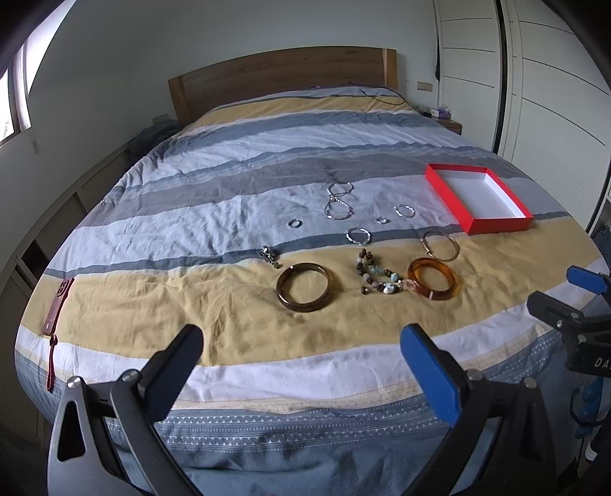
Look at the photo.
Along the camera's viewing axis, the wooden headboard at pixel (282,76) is 141 centimeters out.
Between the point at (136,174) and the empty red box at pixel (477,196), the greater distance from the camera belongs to the point at (136,174).
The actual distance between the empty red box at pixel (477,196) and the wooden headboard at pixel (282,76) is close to 168 centimeters.
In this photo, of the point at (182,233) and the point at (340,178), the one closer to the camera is the point at (182,233).
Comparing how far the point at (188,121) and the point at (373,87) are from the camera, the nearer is the point at (373,87).
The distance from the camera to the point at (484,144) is 123 centimeters.
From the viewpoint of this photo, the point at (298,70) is 139 centimeters away.
